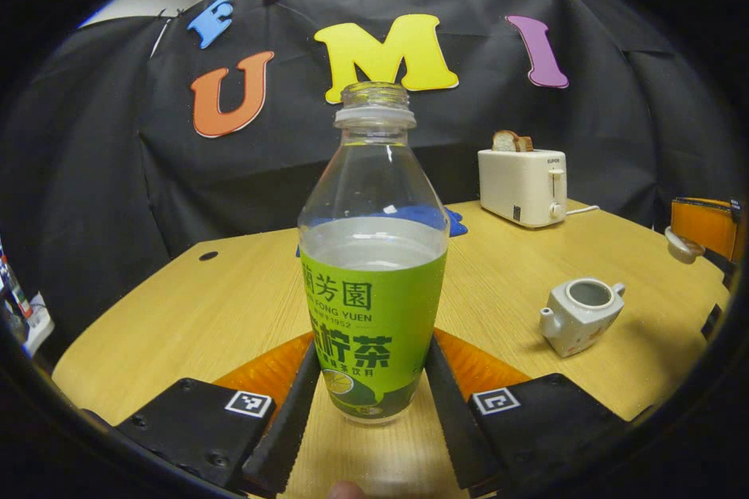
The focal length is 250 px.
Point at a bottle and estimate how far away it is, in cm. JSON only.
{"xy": [374, 224], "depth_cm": 8.1}
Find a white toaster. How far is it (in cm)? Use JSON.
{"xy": [523, 176], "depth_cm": 37.1}
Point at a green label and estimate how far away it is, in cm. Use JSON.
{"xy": [371, 306], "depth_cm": 8.2}
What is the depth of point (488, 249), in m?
0.359
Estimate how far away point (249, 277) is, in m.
0.376
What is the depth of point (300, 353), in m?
0.111
